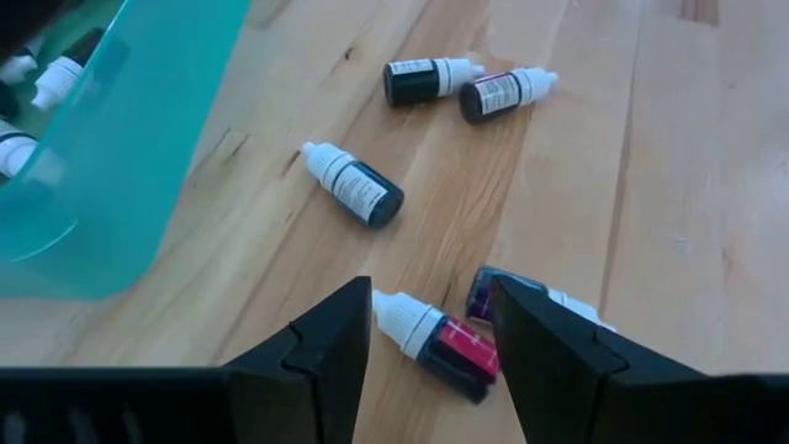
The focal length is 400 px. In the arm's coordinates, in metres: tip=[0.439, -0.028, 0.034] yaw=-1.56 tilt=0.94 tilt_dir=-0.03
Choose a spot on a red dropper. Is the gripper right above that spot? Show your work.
Red dropper: at (434, 342)
Spot straight below the gripper: (425, 321)
Offset right in the image ≈ 0.003 m
Offset up in the image ≈ -0.006 m
Image right, in the arm's axes = (cos(yaw), sin(yaw)) = (cos(-1.56), sin(-1.56)) = (0.011, -1.000)
Image up, in the arm's axes = (-sin(yaw), cos(yaw)) = (1.000, 0.011)
Move = offset right × image right + offset up × image up = 0.003 × (0.011, -1.000) + (-0.006) × (1.000, 0.011) = (-0.006, -0.003) m
New position = tip + move = (0.439, -0.028) + (-0.006, -0.003) = (0.433, -0.031) m
Distance to move = √((-0.006)² + (-0.003)²) = 0.007 m
Lined up (within 0.02 m)? 0.007 < 0.02, so yes
